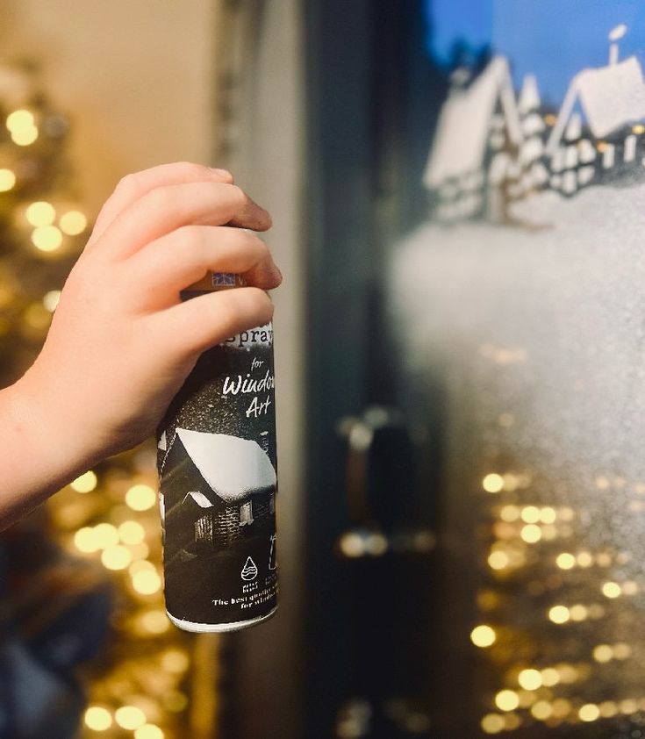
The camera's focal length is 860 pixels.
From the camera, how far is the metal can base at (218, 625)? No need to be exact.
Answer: 16 in
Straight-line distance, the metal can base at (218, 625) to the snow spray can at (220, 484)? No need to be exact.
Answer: 3 in
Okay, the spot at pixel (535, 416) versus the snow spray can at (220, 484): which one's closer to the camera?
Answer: The snow spray can at (220, 484)
